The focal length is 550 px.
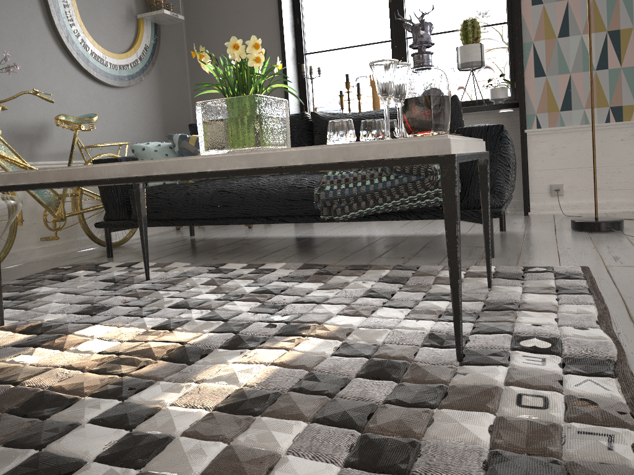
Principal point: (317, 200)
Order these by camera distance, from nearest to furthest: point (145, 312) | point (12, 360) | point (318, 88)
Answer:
point (12, 360), point (145, 312), point (318, 88)

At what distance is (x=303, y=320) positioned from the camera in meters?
1.56

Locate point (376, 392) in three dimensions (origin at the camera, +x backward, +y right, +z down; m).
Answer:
(-1.05, 0.11, 0.37)

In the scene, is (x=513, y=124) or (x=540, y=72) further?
(x=513, y=124)

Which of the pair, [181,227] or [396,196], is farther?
[181,227]

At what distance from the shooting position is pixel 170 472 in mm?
820

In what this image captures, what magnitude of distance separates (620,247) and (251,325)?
1.76 metres

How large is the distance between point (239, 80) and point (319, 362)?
0.94 m

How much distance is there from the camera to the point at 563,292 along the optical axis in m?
1.68

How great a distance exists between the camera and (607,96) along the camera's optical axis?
3.62 metres

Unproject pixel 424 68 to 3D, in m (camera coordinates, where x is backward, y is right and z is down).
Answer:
(-1.66, 0.33, -0.40)

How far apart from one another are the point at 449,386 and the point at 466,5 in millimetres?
35479

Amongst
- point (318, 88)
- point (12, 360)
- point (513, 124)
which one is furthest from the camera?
point (318, 88)

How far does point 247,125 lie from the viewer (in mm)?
1626

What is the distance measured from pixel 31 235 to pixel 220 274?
5.36 feet

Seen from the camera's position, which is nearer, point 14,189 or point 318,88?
point 14,189

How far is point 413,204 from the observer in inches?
94.6

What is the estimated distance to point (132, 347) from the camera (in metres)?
1.43

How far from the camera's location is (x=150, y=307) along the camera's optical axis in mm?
1877

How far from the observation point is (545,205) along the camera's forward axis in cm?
380

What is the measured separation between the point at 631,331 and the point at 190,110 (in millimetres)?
4147

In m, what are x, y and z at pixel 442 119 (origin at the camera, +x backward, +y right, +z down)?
(-1.68, 0.39, -0.25)

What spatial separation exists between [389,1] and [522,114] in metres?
1.39
